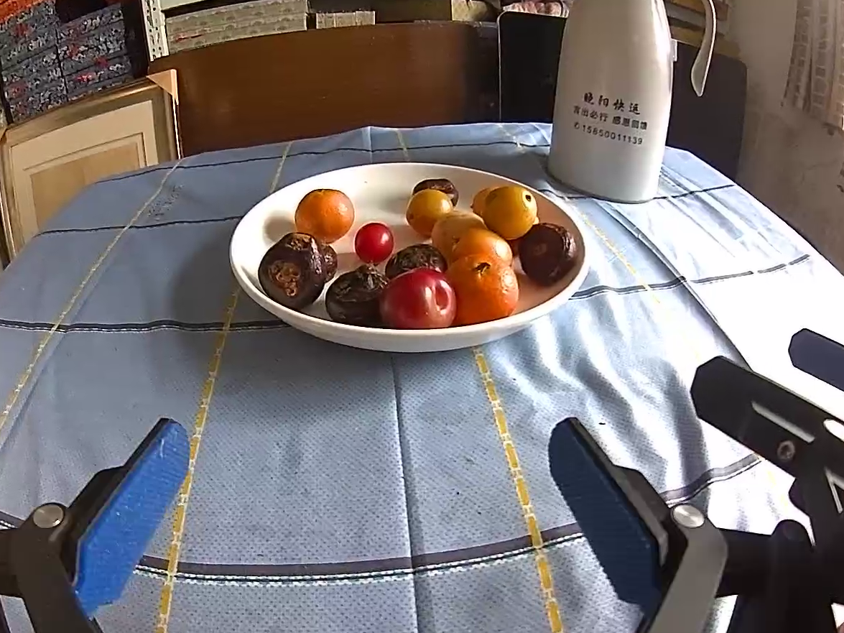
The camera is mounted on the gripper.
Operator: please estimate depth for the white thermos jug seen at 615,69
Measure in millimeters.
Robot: 350 mm
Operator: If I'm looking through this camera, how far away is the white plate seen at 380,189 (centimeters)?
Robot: 41 cm
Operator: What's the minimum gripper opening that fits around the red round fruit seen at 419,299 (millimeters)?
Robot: 39 mm
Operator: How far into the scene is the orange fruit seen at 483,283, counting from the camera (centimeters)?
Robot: 23 cm
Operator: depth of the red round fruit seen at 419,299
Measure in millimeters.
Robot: 221 mm
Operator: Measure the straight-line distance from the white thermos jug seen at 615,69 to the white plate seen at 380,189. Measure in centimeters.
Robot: 28 cm
